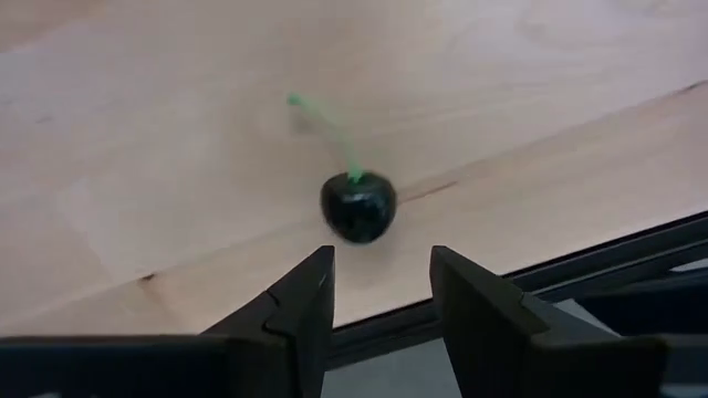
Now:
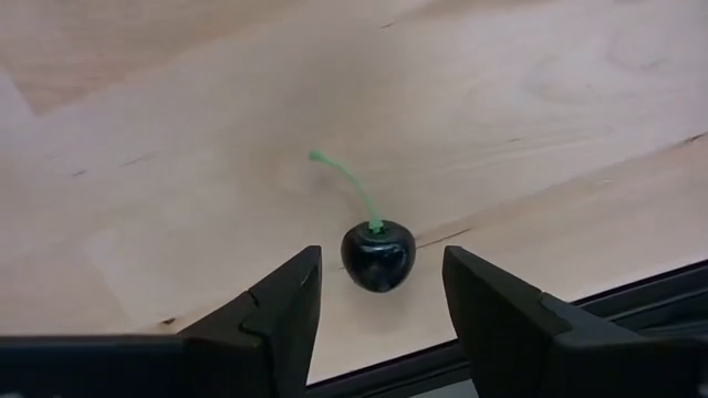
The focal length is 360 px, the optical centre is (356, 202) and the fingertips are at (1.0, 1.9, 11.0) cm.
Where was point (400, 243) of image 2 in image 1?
[381, 194]
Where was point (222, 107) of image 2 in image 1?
[198, 51]
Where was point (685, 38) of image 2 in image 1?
out of view
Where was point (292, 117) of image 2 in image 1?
[271, 61]
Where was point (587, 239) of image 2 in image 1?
[582, 191]
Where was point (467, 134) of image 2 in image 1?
[454, 82]
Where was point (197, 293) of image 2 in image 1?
[178, 248]
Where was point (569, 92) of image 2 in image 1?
[563, 37]
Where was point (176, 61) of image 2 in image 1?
out of view
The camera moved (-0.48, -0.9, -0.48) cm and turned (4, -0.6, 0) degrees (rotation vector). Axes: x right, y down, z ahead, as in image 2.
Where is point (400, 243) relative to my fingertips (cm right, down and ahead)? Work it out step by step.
Match in image 1: (381, 194)
Lens distortion: small
With the camera's turn undone = (381, 194) rotated by (-4, 0.6, 0) degrees = (385, 219)
Parallax in y = 219 - 243 = -24 px
Pixels from centre = 219 - 202 = 17 px
Depth = (focal length * move down - pixels from centre * move ahead) / parallax = (360 * (-0.9) - 17 * (-0.48)) / (-24) = (-324 - (-8.16)) / (-24) = -315.84 / (-24) = 13.2 cm
Right of the camera = (x - centre x) * depth / focal length = (400 - 356) * 13.2 / 360 = 1.6 cm
Down from the camera = (y - centre y) * depth / focal length = (243 - 202) * 13.2 / 360 = 1.5 cm
From the fingertips = (right, down, depth) - fingertips = (1.6, 1.5, 13.2) - (1.0, 1.9, 11.0) = (0.6, -0.4, 2.2) cm
Between the fingers? no
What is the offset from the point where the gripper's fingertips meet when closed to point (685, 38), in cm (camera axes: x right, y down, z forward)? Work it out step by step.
Match in image 1: out of view, so can't triangulate
Estimated depth ~ 12.1 cm
Right of the camera ~ 11.2 cm
Down from the camera ~ -5.6 cm
From the fingertips = (right, down, depth) - fingertips = (11.2, -5.6, 12.1) - (1.0, 1.9, 11.0) = (10.2, -7.5, 1.1) cm
Between the fingers? no
